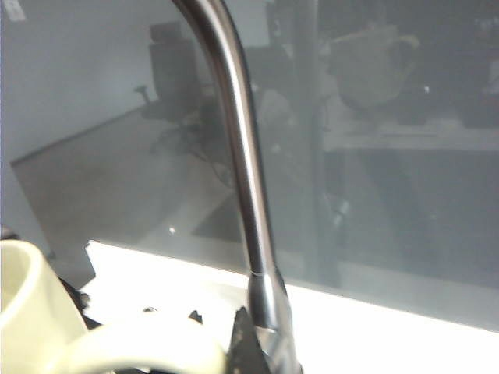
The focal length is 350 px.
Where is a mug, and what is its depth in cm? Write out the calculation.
Location: (369, 72)
Opposite edges: (367, 29), (388, 100)
Apparent size = √((388 − 367)² + (100 − 29)²) = 74 px
True size ≈ 5.2 cm
Depth = focal length × true size ÷ apparent size = 350 × 5.2 ÷ 74 = 24.6 cm
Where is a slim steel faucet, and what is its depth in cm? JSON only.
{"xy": [208, 17], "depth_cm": 19.7}
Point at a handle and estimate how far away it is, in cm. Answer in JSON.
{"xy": [151, 340], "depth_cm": 7.1}
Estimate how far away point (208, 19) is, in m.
0.198
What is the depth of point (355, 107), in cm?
27.7
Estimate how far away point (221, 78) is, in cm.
22.0
